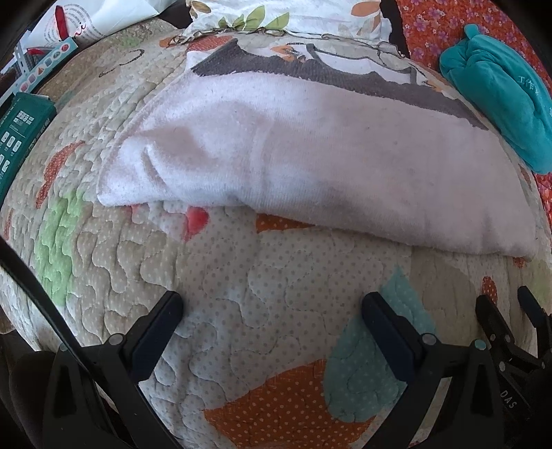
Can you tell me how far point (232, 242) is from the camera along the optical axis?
115 mm

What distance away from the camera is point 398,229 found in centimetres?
10.0

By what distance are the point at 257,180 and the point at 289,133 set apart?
0.039m

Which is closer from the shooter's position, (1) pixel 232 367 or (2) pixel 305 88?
(1) pixel 232 367

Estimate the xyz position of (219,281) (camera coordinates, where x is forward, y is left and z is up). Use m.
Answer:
(0.106, 0.028, -0.026)

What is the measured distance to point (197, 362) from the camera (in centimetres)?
9.0

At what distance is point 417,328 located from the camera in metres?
0.093

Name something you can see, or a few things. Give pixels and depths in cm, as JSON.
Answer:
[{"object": "pale pink-white knit garment", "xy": [311, 155], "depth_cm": 10.4}, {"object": "quilted patchwork bedspread", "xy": [242, 311], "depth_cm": 10.2}]

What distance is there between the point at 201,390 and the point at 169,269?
0.228 feet

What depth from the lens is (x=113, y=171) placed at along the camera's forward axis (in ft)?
0.361

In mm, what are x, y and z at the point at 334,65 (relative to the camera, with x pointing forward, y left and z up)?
(212, -82, 222)

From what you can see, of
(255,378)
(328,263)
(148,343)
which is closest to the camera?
(148,343)

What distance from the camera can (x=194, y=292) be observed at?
103mm

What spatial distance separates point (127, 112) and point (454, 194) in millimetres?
316

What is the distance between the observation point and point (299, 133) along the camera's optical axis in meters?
0.112

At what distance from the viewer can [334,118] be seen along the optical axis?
0.378ft

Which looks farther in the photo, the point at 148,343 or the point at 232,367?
the point at 232,367

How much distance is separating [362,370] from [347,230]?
0.266ft
